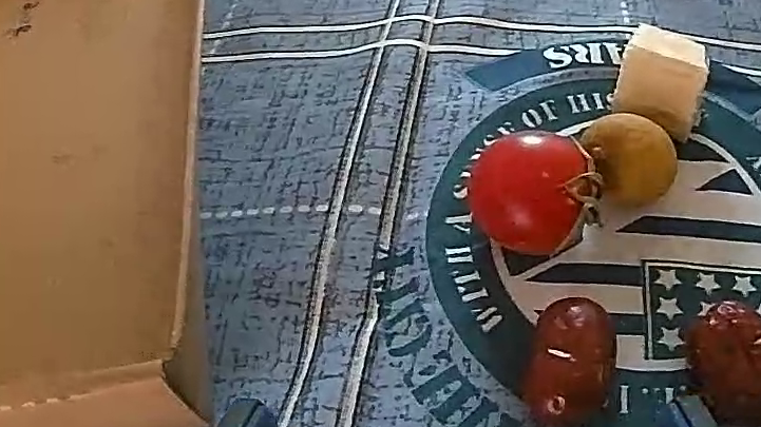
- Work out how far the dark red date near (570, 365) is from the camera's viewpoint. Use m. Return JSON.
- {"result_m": 0.142}
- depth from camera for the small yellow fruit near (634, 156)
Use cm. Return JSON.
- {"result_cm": 16.9}
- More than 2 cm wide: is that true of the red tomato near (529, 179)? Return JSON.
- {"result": true}
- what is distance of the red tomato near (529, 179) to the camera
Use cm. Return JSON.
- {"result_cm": 15.8}
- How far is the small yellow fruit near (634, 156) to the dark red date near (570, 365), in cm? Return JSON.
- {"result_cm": 6.1}
